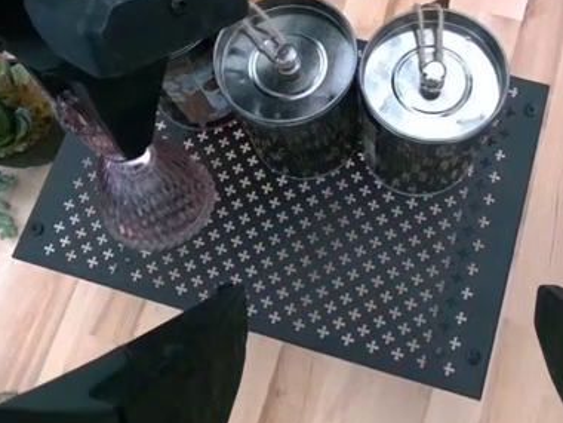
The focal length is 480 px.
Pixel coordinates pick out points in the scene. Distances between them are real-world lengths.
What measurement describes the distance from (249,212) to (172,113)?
0.280ft

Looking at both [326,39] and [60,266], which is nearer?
[326,39]

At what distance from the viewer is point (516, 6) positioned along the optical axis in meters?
0.480

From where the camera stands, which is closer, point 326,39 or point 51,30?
point 51,30

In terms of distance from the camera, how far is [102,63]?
136mm

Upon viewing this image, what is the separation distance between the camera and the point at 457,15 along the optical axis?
23.8 cm

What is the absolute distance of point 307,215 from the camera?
32.1 centimetres

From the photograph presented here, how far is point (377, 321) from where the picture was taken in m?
0.295

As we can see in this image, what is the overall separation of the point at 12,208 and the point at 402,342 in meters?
0.421

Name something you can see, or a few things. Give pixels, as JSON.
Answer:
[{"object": "pink glass holder", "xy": [150, 195]}]

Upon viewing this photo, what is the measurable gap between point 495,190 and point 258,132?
0.159m

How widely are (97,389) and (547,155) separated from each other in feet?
1.549

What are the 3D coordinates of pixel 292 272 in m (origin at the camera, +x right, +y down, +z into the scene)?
(0.008, 0.040, 0.313)

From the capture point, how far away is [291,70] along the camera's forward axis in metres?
0.253

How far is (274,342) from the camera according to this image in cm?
44.0

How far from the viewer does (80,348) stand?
0.472 meters

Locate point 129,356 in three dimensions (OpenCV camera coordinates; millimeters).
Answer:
(-22, 21, 74)

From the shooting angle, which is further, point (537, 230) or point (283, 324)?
point (537, 230)
